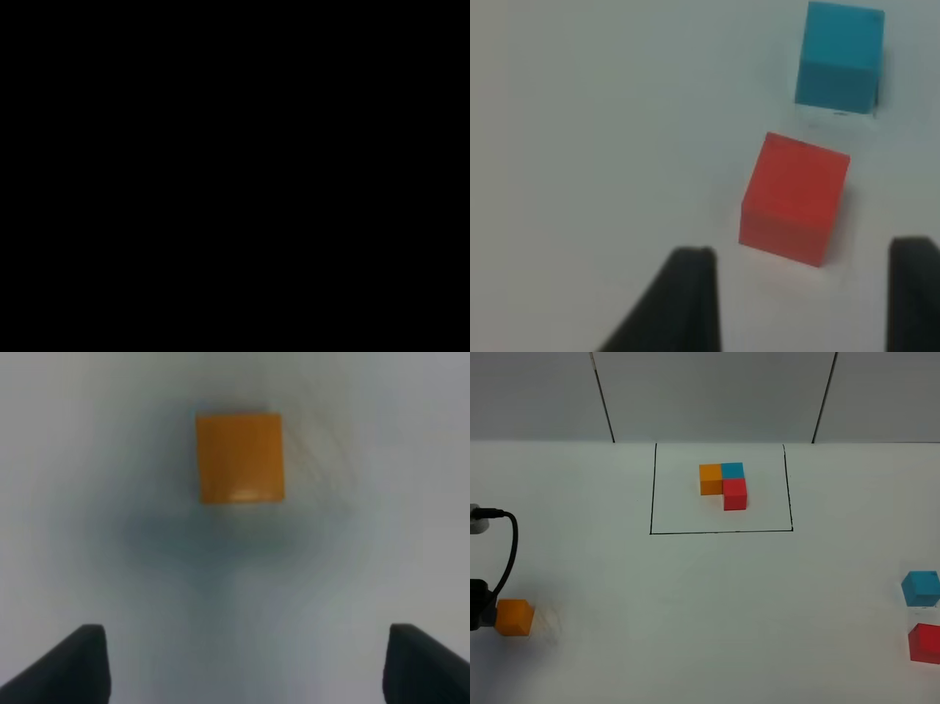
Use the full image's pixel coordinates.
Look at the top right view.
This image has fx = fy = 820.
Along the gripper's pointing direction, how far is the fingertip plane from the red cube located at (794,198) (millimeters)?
214 millimeters
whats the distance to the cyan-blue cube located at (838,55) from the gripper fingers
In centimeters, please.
29.4 centimeters
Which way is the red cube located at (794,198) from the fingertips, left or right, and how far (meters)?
0.016 meters to the right
